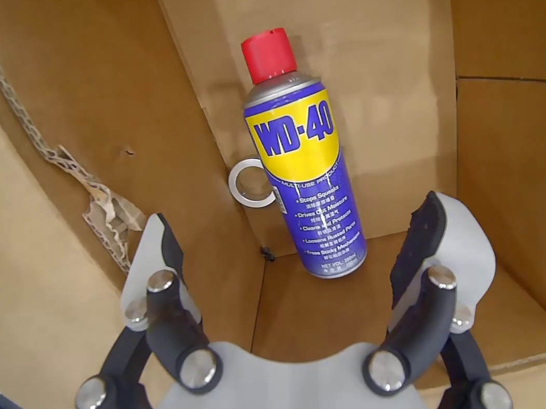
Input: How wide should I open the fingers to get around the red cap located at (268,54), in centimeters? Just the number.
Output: 3.0
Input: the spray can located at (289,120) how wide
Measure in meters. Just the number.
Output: 0.058
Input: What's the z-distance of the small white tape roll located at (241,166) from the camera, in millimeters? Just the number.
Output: 226
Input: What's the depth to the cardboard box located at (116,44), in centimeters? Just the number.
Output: 12.8
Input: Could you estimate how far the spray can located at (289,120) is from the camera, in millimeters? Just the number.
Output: 159
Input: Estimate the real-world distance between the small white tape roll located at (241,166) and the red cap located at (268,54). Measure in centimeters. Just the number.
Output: 10.0
